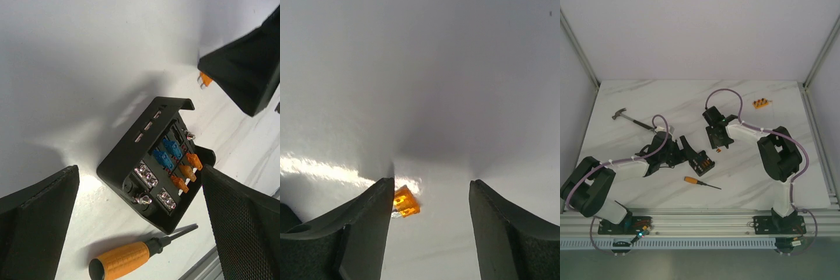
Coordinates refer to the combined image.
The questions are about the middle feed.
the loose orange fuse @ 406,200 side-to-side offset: 1.4 cm to the left
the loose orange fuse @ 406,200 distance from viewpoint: 16.0 cm
